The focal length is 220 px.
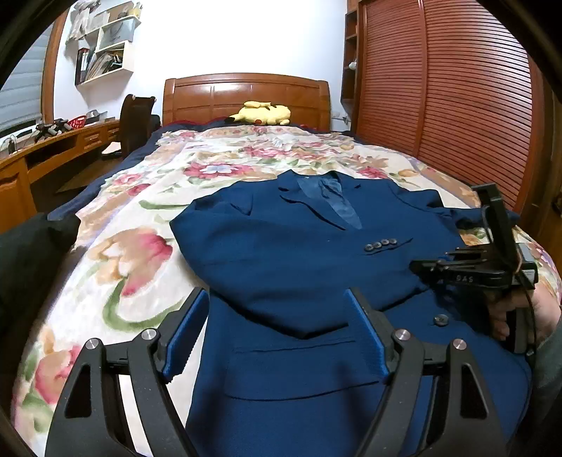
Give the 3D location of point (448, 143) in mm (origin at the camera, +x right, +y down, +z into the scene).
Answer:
(821, -436, 701)

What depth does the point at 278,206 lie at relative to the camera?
0.40 metres

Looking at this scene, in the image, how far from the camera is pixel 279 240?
0.26m

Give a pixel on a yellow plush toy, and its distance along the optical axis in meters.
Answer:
(261, 113), 1.392 meters

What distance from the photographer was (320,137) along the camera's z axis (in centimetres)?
132.1

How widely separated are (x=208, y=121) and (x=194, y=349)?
1717mm

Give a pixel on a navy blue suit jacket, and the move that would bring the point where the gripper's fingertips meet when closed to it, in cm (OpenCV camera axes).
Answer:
[301,266], offset (3.2, 0.0, 11.0)

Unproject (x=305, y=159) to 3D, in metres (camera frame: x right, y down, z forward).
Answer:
(0.115, -0.283, 0.763)

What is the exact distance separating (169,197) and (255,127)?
45.29 inches

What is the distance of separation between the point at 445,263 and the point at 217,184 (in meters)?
0.48

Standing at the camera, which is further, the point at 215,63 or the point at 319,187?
the point at 215,63

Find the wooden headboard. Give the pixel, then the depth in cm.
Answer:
[245,94], 146.8 cm

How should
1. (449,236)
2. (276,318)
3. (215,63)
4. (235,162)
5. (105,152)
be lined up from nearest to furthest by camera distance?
(276,318), (449,236), (235,162), (105,152), (215,63)

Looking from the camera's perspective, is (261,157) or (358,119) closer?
(261,157)

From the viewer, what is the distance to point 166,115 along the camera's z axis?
1402mm

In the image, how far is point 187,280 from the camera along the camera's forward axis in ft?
0.77

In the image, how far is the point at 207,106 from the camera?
1446 millimetres

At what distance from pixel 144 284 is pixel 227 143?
0.96m

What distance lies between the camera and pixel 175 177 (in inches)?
20.57

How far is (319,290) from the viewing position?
21.5 cm
